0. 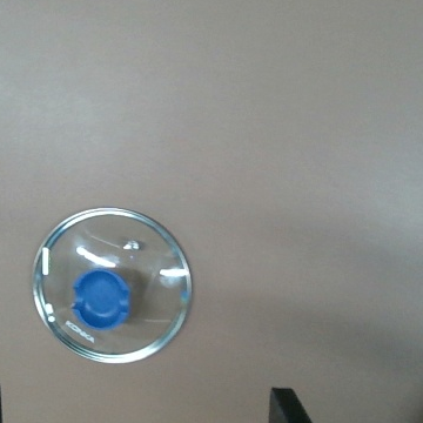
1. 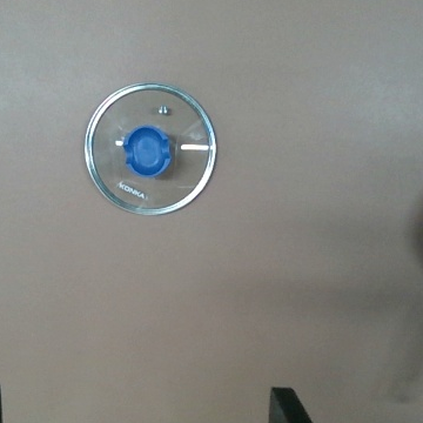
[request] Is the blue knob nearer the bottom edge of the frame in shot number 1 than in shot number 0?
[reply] no
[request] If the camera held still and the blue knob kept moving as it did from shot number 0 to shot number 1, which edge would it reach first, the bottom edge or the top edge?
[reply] the top edge
